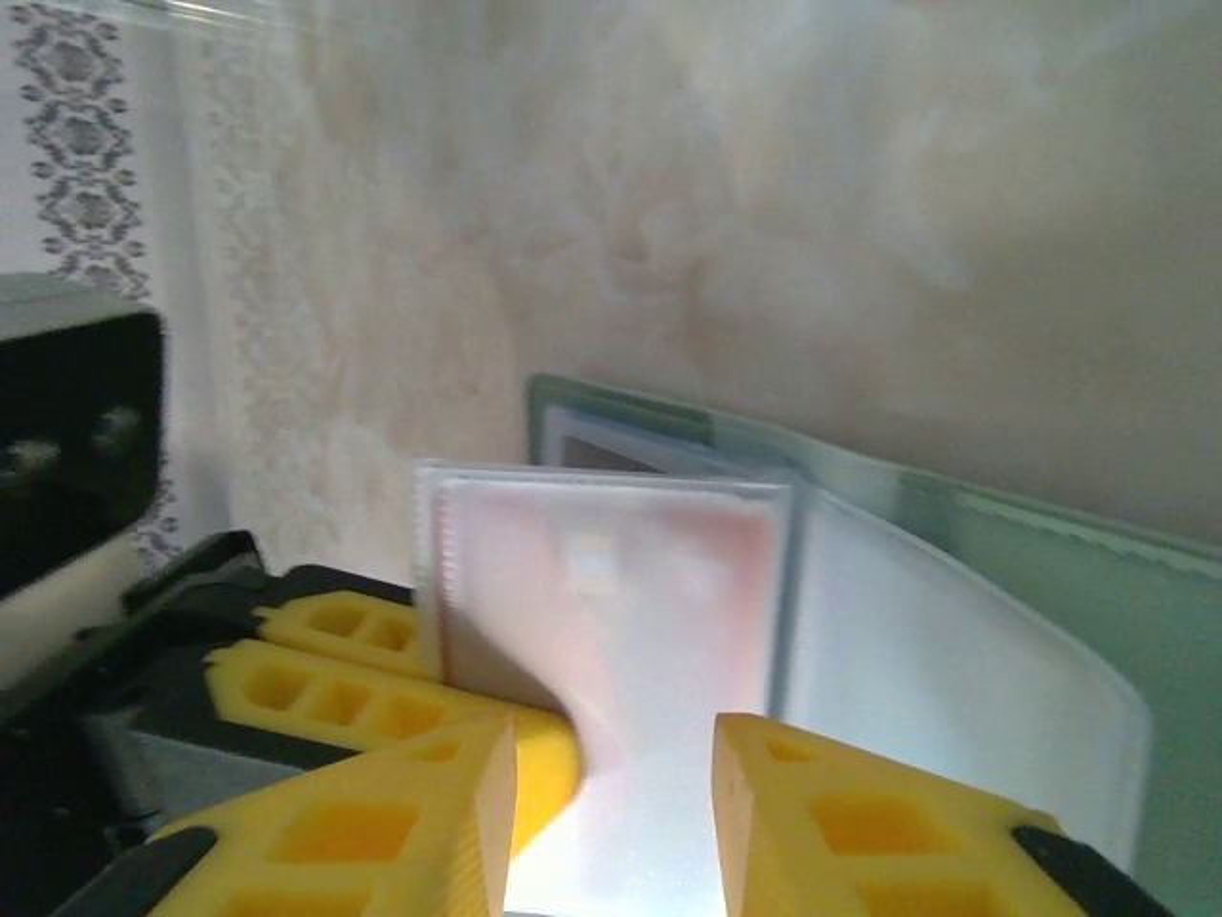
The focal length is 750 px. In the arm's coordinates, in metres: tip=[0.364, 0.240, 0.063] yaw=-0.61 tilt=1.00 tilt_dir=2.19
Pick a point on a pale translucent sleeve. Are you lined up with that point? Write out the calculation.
Pale translucent sleeve: pixel (611, 575)
Where the gripper would land if lowered vertically: (856, 660)
Offset right in the image ≈ -0.026 m
Offset up in the image ≈ 0.012 m
Image right, in the arm's axes = (cos(yaw), sin(yaw)) = (cos(-0.61), sin(-0.61)) = (0.820, -0.573)
Image up, in the arm's axes = (-sin(yaw), cos(yaw)) = (0.573, 0.820)
Move = offset right * image right + offset up * image up = -0.026 * (0.820, -0.573) + 0.012 * (0.573, 0.820) = (-0.014, 0.025) m
Goal = tip + move = (0.364, 0.240) + (-0.014, 0.025) = (0.350, 0.265) m
Length of the move = sqrt((-0.014)^2 + 0.025^2) = 0.029 m
Lined up (within 0.02 m)? 0.029 >= 0.02, so no
